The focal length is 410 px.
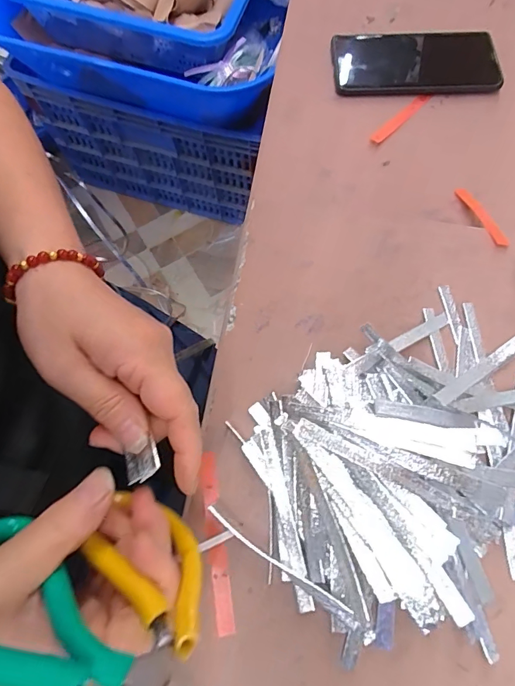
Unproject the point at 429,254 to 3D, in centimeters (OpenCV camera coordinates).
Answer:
(13.5, -7.0, 31.2)

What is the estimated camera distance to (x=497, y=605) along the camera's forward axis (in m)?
0.254

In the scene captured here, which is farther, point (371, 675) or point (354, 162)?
point (354, 162)

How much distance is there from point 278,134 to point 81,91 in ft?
2.098

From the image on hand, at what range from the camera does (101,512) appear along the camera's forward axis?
0.658ft

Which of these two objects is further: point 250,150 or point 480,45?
point 250,150

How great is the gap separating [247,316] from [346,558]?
16.3cm

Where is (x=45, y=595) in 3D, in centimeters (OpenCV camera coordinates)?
(-8.8, 10.5, 19.0)

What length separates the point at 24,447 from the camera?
30.3 centimetres

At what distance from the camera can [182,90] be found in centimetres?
72.0

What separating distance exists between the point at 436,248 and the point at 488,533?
19.6cm

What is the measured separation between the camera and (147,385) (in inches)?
8.47

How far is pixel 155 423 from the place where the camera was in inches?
9.23

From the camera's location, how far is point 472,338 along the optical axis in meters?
0.292

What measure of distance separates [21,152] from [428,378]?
308mm

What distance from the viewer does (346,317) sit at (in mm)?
301

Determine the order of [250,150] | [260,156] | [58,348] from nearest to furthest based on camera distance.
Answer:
[58,348], [260,156], [250,150]

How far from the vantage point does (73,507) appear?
0.199 meters

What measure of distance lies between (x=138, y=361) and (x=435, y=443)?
0.159 metres

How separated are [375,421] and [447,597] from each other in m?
0.084

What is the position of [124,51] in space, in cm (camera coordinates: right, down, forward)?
(-25.6, -56.6, 76.7)

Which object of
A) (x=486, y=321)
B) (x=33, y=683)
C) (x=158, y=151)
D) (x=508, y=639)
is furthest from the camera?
(x=158, y=151)

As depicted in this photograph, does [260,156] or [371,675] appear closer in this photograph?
[371,675]
